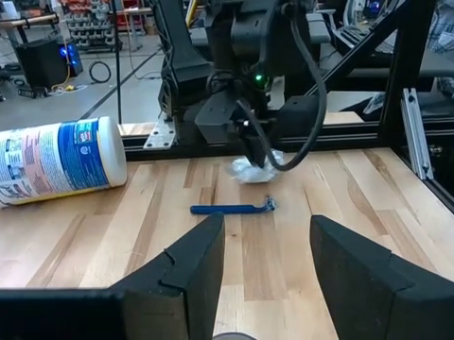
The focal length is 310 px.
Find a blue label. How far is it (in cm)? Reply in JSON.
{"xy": [78, 136], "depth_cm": 41.8}
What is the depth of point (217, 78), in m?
0.372
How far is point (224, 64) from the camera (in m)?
0.360
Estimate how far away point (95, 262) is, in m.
0.351
